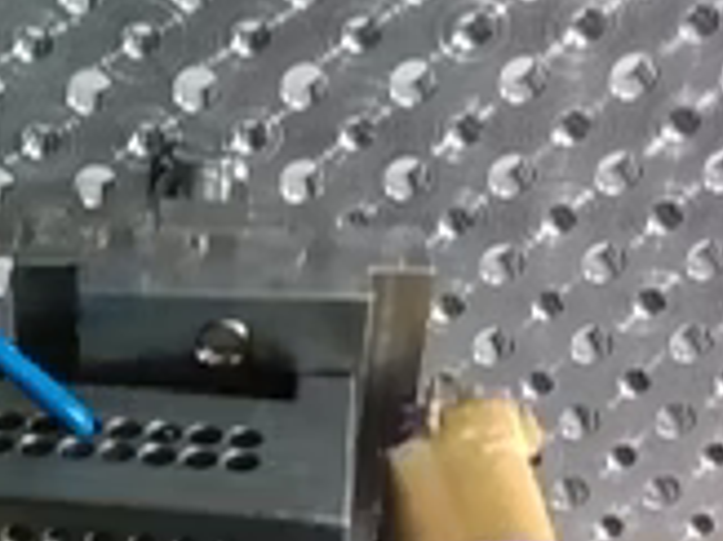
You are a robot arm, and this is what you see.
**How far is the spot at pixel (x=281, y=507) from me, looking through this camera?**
12.1 centimetres

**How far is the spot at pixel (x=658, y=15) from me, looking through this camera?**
25.4 centimetres

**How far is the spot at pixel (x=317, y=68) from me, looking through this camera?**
25.0 centimetres

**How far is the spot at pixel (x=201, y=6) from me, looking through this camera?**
24.1 centimetres

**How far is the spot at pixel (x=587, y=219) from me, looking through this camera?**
27.5 centimetres

